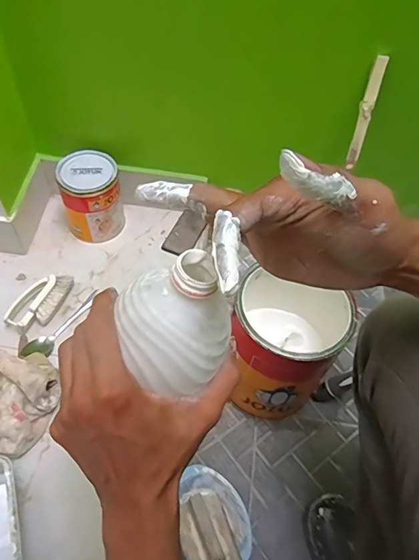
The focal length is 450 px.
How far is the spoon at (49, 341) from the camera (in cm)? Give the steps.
Edge pixels: (18, 355), (99, 291)
Real size across the line of sight ≈ 17.4 cm
Size in the image = sqrt((99 - 18)^2 + (355 - 291)^2) = 103 px
Depth = focal length * real size / size in the image = 450 * 17.4 / 103 = 76.0 cm
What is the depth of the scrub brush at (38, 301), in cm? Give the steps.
Edge pixels: (69, 275), (18, 334)
Real size across the line of sight ≈ 13.3 cm
Size in the image = sqrt((69 - 18)^2 + (334 - 275)^2) = 78 px
Depth = focal length * real size / size in the image = 450 * 13.3 / 78 = 76.7 cm
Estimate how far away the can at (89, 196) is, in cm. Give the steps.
Edge pixels: (89, 150), (89, 243)
Real size across the line of sight ≈ 17.6 cm
Size in the image = 243 - 150 = 93 px
Depth = focal length * real size / size in the image = 450 * 17.6 / 93 = 85.2 cm
